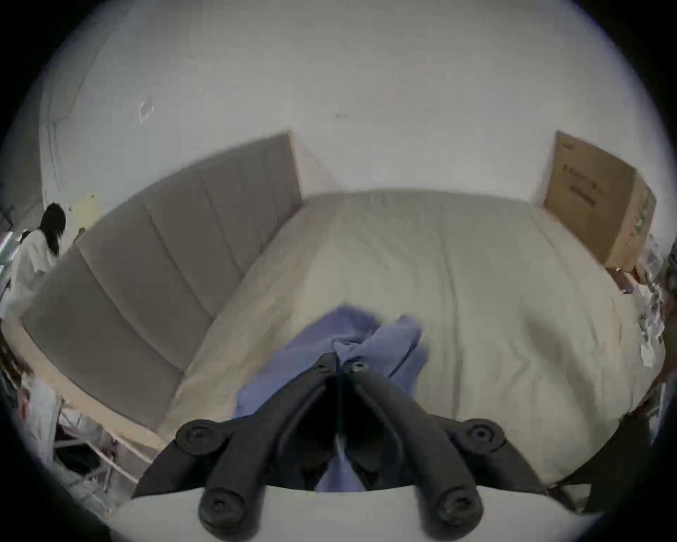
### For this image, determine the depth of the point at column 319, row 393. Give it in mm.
73 mm, roughly.

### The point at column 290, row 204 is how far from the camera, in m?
Approximately 0.839 m.

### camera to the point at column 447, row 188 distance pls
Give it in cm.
89.5 cm, roughly.

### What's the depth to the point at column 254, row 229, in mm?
Roughly 594 mm from the viewpoint.

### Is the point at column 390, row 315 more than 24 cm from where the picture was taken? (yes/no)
yes

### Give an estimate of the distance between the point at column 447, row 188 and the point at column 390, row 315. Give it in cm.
85.9 cm or so.

